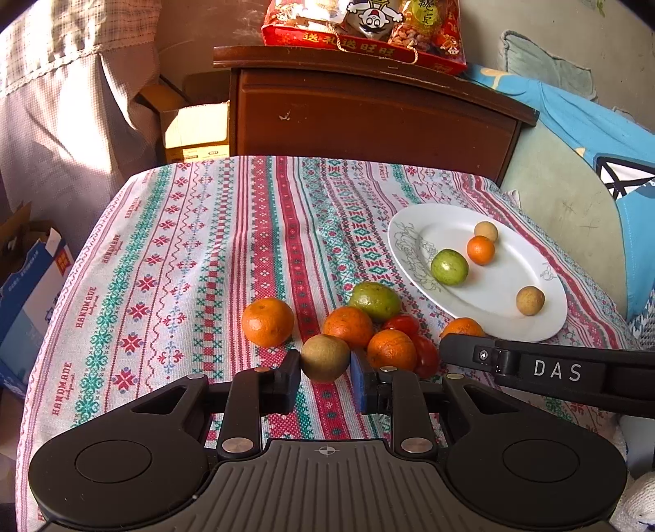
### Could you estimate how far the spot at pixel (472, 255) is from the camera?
278 mm.

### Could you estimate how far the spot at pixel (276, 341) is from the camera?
181 mm.

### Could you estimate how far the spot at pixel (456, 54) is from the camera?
440 mm.

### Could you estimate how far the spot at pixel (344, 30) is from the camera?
423 mm.

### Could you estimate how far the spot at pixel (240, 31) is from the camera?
538 mm.

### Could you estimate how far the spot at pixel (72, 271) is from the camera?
210 mm.

